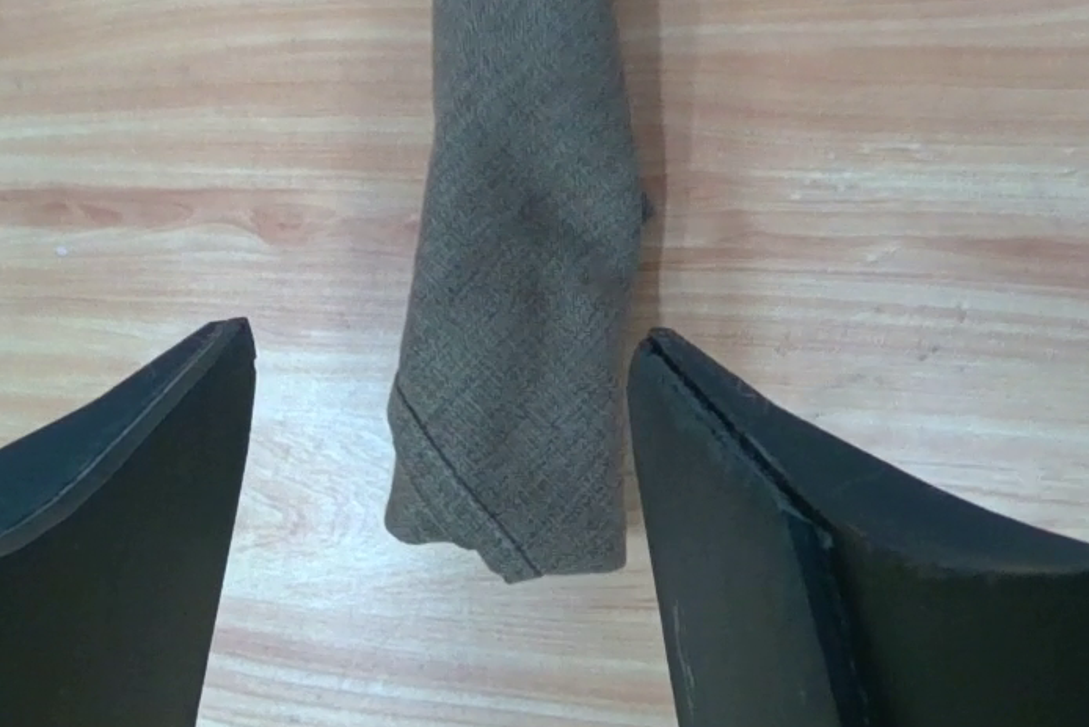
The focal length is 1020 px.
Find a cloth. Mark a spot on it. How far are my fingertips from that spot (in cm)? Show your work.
Where the fingertips would meet: at (434, 349), depth ≈ 14.9 cm
Cloth: at (504, 398), depth ≈ 26.8 cm
Ahead = object depth − fingertip depth = 26.8 − 14.9 = 11.9 cm
Right of the fingertips ≈ 1.8 cm
Down from the fingertips ≈ 2.7 cm
Distance = √(ahead² + right² + down²) = √(11.9² + 1.8² + 2.7²) = 12.3 cm
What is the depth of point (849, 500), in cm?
8.2
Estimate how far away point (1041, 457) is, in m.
0.268
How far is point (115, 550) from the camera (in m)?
0.091
